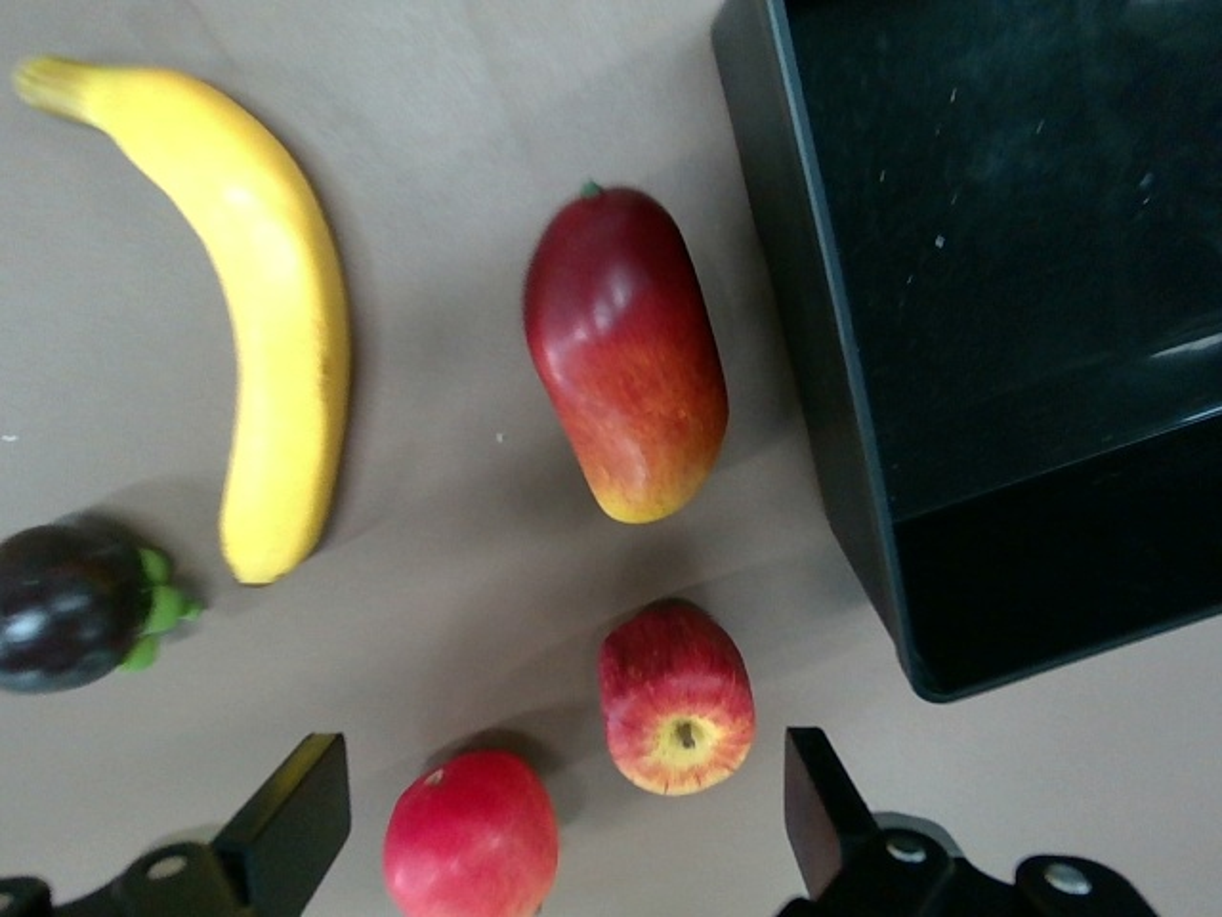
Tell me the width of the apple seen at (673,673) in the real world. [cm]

6.0 centimetres

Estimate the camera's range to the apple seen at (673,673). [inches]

11.3 inches

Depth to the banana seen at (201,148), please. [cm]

22.8 centimetres

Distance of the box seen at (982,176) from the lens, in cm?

28.1 centimetres

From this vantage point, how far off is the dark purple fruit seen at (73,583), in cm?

26.4 centimetres

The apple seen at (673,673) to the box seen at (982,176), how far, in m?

0.225 metres

